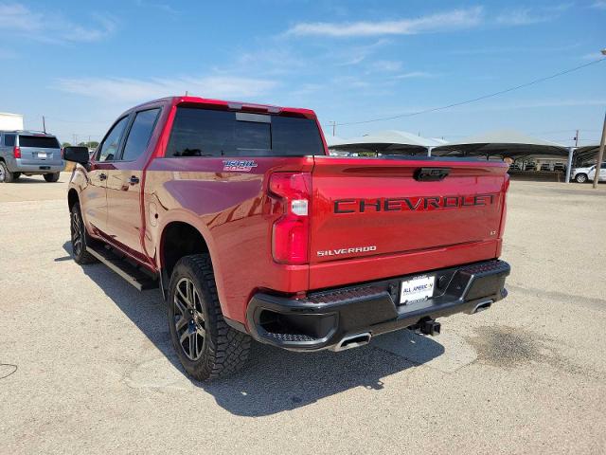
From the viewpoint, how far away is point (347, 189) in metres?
2.32

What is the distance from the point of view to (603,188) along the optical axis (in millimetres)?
27016

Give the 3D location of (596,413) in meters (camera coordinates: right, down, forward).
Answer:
(1.81, 1.15, 2.75)

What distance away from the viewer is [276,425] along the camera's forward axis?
257 cm

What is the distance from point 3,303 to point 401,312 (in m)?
3.98

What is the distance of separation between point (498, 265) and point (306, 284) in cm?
169

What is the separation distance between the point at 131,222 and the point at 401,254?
8.10ft

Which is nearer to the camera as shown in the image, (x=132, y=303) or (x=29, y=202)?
(x=132, y=303)

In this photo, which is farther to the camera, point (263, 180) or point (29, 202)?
point (29, 202)

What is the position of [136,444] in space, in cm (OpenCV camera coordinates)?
(-88, 115, 237)

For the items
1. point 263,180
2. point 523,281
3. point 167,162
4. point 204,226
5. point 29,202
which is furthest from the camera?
point 29,202

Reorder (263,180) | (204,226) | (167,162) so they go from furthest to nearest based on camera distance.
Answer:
(167,162) → (204,226) → (263,180)

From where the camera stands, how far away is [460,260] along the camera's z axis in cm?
304

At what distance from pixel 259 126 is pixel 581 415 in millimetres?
3223

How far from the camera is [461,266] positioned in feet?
10.1

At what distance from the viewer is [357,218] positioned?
7.80 feet

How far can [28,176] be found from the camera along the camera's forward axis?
71.8ft

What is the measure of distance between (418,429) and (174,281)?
1.85 meters

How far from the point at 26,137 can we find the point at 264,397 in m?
18.0

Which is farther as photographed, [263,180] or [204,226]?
[204,226]

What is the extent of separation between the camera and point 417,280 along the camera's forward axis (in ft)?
9.02

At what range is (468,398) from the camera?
2906mm

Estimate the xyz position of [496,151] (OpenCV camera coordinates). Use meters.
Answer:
(19.38, -7.63, 44.53)
